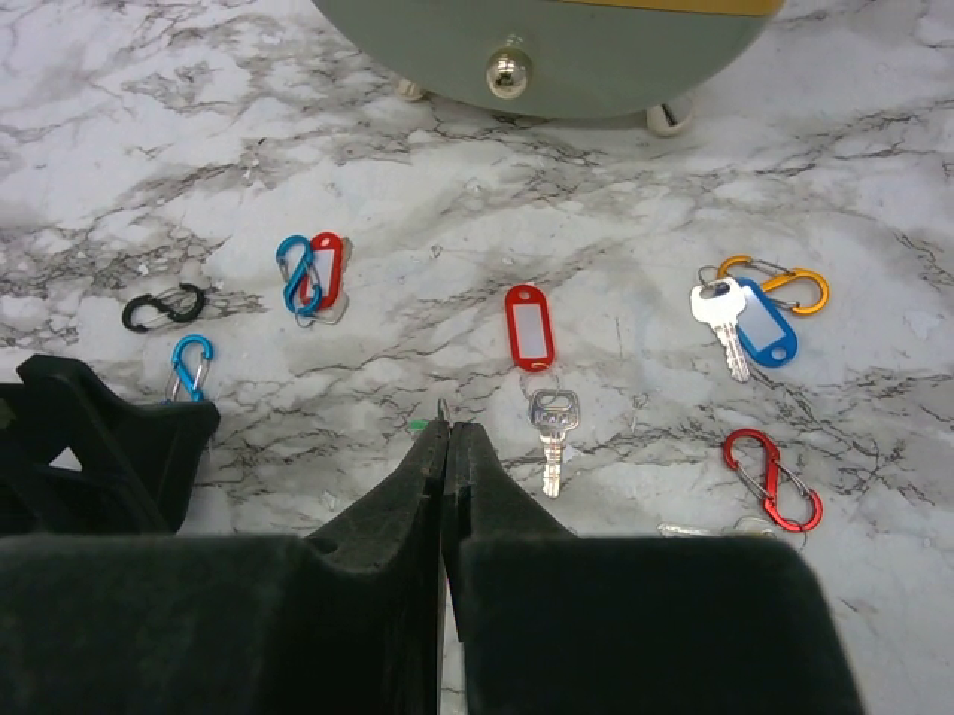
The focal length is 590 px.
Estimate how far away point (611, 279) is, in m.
0.306
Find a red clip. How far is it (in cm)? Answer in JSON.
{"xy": [772, 458], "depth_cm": 26.3}
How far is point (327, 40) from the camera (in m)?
0.389
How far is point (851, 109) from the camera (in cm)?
31.3
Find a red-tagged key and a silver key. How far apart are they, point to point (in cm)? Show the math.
Red-tagged key: at (528, 316), depth ≈ 30.4 cm
Silver key: at (720, 309), depth ≈ 28.9 cm
Offset in the image plane ≈ 9.4 cm
Depth offset = 30.4 - 28.9 = 1.5 cm
Distance = √(offset in the image plane² + depth offset²) = √(9.4² + 1.5²) = 9.5 cm
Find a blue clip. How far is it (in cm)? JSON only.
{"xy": [306, 264], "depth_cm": 32.9}
